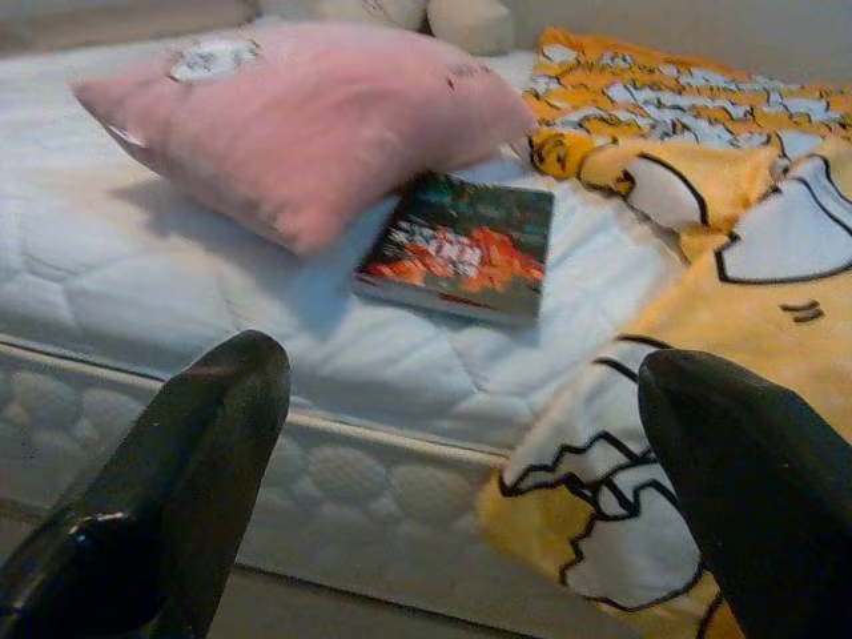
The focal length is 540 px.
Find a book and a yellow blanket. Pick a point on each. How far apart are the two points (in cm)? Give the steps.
Book: at (459, 249), depth ≈ 44.7 cm
Yellow blanket: at (581, 502), depth ≈ 36.4 cm
Gap in the image plane ≈ 19.5 cm
Depth gap = 44.7 − 36.4 = 8.3 cm
Straight-line distance = √(gap in the image plane² + depth gap²) = √(19.5² + 8.3²) = 21.2 cm
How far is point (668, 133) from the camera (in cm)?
73.8
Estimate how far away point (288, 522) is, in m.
0.47
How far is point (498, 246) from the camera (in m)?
0.46
